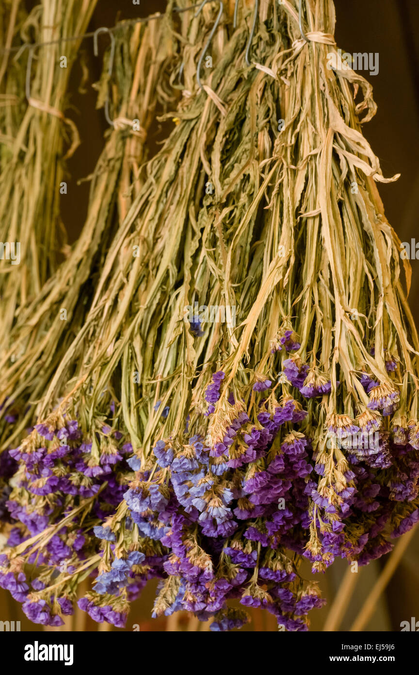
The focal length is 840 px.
Tell me which of the spot at pixel (373, 476) and the wire hanger at (109, 64) sits nearer to the lens.
Answer:
The spot at pixel (373, 476).
is the spot at pixel (140, 498) closer than 0.8m to the camera
(yes/no)
Answer:
Yes.
In this photo, does the spot at pixel (96, 126) lie less than 1m from the point the shot was taken from? (yes/no)
Answer:
Yes.
Find the depth of the spot at pixel (318, 161). (Unit: metres) Round it.
Answer:
0.46m.
